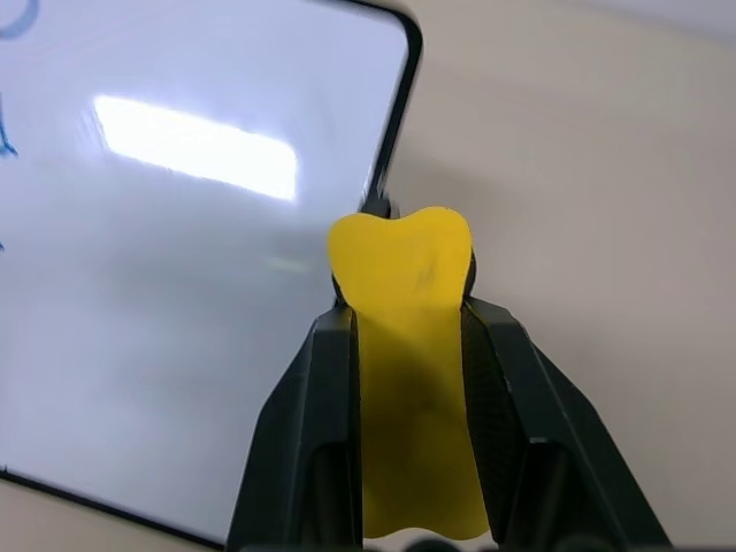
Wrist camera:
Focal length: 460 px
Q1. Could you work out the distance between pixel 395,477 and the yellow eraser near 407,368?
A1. roughly 2.2 cm

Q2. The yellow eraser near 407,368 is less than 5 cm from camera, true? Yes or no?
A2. no

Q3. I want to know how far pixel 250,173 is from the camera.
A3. roughly 15.6 cm

